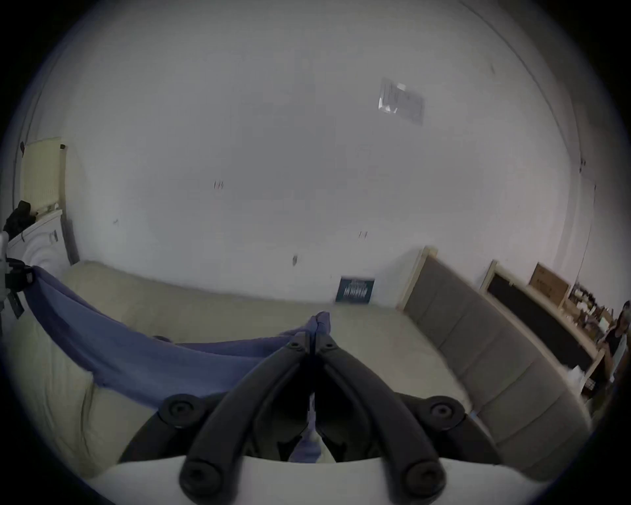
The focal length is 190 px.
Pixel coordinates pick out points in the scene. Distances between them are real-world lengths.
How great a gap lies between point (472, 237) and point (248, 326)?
1.26m

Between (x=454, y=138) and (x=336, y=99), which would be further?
(x=454, y=138)

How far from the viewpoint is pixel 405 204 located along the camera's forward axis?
2.433 ft

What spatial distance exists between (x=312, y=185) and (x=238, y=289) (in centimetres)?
54.4

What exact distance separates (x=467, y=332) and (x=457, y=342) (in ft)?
0.18

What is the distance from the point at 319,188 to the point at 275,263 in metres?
0.35

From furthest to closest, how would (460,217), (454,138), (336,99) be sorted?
(460,217), (454,138), (336,99)

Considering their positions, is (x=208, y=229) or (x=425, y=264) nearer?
(x=208, y=229)

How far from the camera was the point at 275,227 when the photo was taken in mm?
711

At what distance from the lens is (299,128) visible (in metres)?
0.57

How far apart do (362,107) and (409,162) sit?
297 millimetres

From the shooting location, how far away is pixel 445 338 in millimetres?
539

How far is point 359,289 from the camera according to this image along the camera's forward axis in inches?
34.53

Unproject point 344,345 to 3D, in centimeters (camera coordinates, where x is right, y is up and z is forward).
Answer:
(9.4, -30.0, 55.4)

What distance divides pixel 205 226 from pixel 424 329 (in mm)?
974

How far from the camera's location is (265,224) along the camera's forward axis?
0.70 m

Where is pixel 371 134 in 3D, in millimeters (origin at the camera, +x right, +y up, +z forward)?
(217, 457, 610)

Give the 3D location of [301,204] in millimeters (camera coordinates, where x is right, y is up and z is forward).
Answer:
(-52, 185, 691)

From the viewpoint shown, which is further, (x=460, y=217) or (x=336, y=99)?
(x=460, y=217)

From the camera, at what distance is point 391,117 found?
1.919 feet

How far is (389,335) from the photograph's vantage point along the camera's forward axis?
2.005ft

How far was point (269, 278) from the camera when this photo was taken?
0.79 metres

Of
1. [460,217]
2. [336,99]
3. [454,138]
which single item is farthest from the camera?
[460,217]
